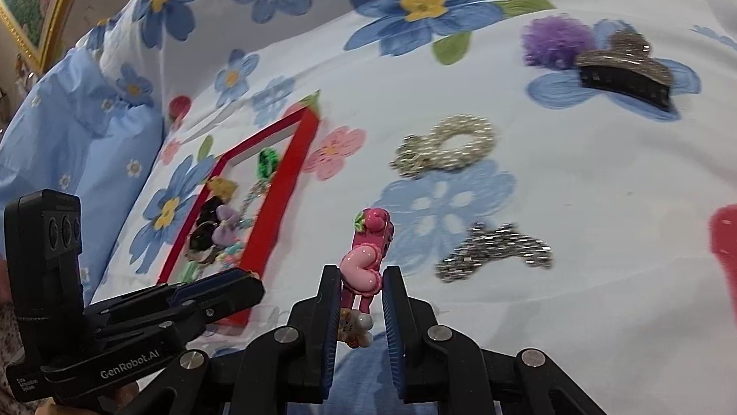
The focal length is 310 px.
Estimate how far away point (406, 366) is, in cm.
6.9
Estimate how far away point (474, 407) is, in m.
0.050
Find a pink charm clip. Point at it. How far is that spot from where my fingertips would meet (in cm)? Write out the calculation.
Where the fingertips would meet: pixel (361, 279), depth ≈ 12.9 cm
Pink charm clip: pixel (361, 279), depth ≈ 12.5 cm
Forward = object depth - fingertip depth = 12.5 - 12.9 = -0.4 cm
Right of the fingertips ≈ 0.0 cm
Down from the fingertips ≈ -0.1 cm
Distance = sqrt(forward^2 + right^2 + down^2) = sqrt((-0.4)^2 + 0.0^2 + (-0.1)^2) = 0.4 cm
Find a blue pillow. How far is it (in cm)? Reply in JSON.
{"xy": [108, 151], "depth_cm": 67.3}
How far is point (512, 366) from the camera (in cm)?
6.6
